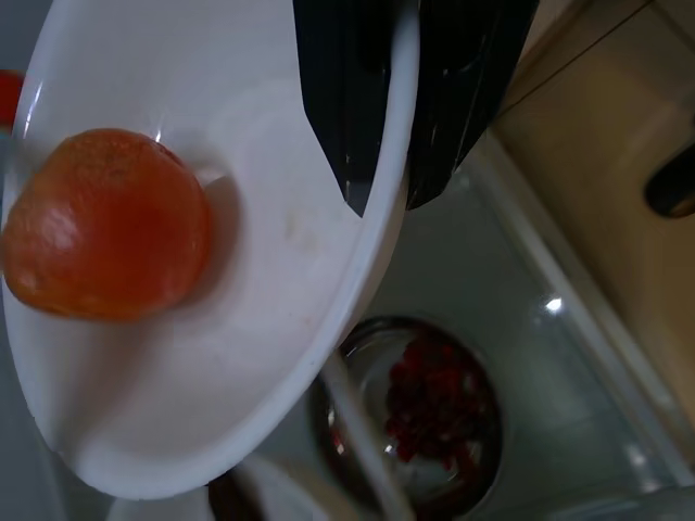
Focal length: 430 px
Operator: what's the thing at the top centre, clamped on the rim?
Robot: black gripper jaws
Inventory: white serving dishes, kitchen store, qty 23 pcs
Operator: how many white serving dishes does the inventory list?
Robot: The inventory lists 23 pcs of white serving dishes.
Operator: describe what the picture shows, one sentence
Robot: A black gripper holds a tilted white dish with a round orange-red fruit, probably a tomato, above a glassy shelf where a round metal bowl holds small dark red pieces.
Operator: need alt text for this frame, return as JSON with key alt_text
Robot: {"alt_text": "Gripper holding a white dish with an orange-red fruit over a glassy shelf"}
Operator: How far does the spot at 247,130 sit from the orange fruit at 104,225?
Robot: Estimated: 2 in.
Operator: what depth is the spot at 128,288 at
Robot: Estimated at 5 in.
